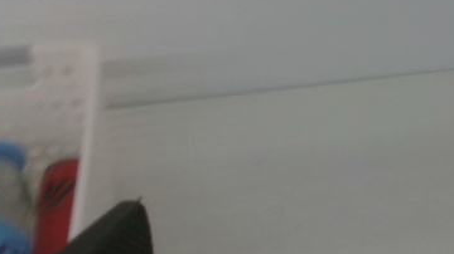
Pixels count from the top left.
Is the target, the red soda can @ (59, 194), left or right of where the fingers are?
Left

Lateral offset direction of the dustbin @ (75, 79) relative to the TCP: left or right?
Left

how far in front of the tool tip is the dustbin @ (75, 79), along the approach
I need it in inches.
Approx. 13.4 inches

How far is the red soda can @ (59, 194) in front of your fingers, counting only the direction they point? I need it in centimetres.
Approx. 30.4 centimetres

